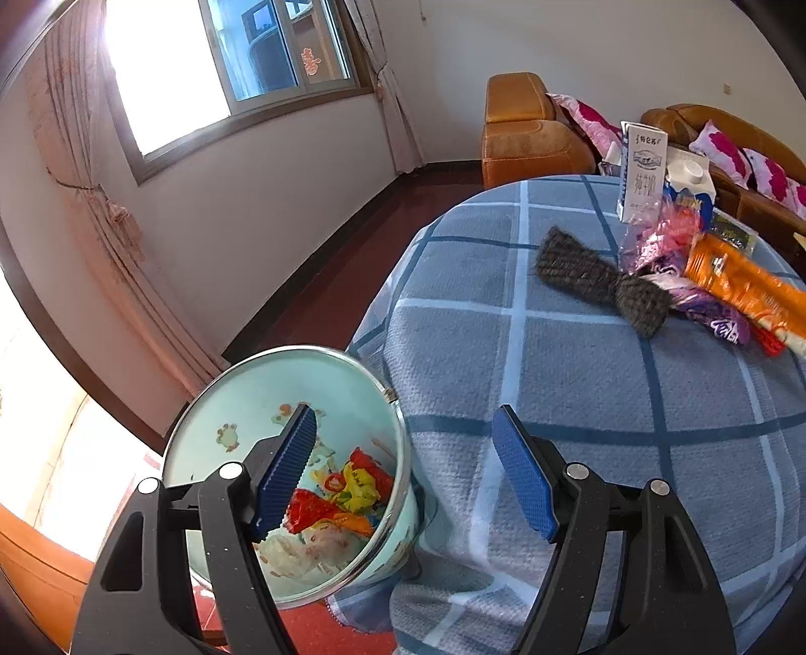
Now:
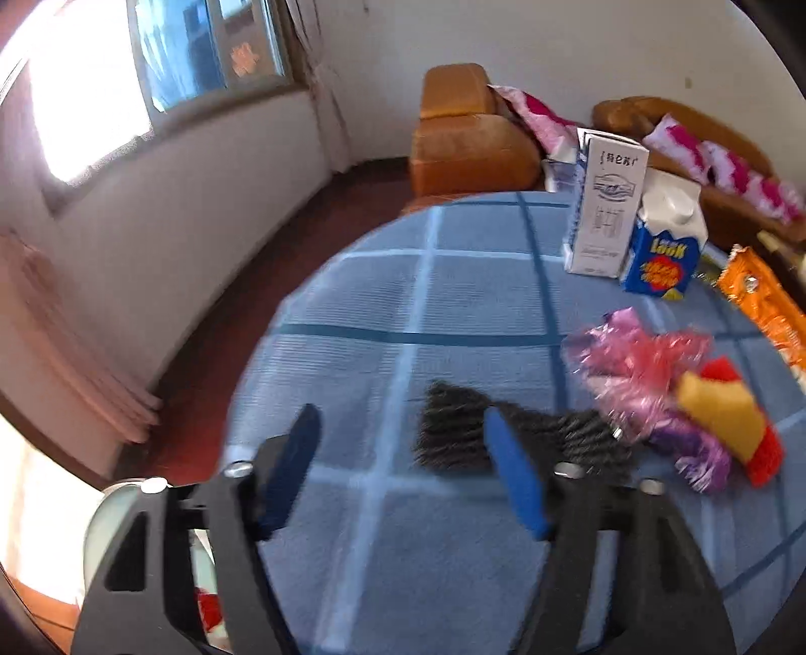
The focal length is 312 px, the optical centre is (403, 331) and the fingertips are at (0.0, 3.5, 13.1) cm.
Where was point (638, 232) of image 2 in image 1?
[666, 190]
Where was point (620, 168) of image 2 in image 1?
[650, 146]
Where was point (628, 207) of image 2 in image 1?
[658, 174]
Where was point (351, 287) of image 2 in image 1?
[475, 219]
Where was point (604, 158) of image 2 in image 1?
[639, 140]
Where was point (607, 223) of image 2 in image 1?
[645, 185]
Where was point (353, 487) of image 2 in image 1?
[504, 315]
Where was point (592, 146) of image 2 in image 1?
[630, 132]
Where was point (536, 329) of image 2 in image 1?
[604, 247]
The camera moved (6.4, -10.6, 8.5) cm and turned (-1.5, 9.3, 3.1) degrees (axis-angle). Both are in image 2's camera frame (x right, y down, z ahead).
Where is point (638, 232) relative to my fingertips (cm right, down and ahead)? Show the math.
Match in image 1: (666, 190)
Lens distortion: too large to triangulate
Estimated depth ≈ 19.4 cm
Right of the camera ≈ 19.5 cm
Down from the camera ≈ -8.2 cm
Offset = (right, down, depth) - fingertips = (19.5, -8.2, 19.4) - (0.0, 3.5, 13.1) = (19.5, -11.7, 6.3) cm
Would closing now pinch that exact spot? no
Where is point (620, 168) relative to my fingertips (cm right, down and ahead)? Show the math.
Match in image 1: (650, 146)
Lens distortion: too large to triangulate
Estimated depth ≈ 17.1 cm
Right of the camera ≈ 16.7 cm
Down from the camera ≈ -12.5 cm
Offset = (right, down, depth) - fingertips = (16.7, -12.5, 17.1) - (0.0, 3.5, 13.1) = (16.7, -16.0, 4.0) cm
Would closing now pinch that exact spot? no
